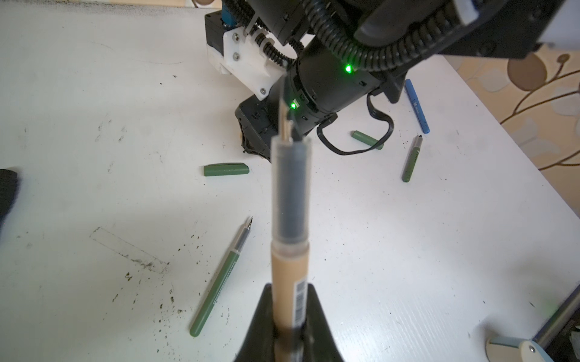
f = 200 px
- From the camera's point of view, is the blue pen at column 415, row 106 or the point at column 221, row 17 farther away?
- The blue pen at column 415, row 106.
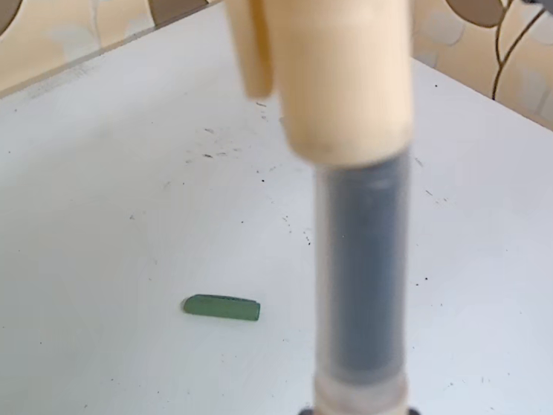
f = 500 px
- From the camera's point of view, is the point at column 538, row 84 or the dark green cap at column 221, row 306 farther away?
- The point at column 538, row 84.
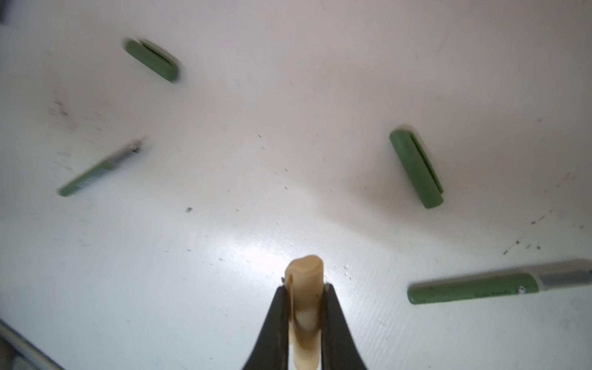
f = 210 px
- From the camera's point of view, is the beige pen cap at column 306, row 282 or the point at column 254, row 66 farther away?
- The point at column 254, row 66.
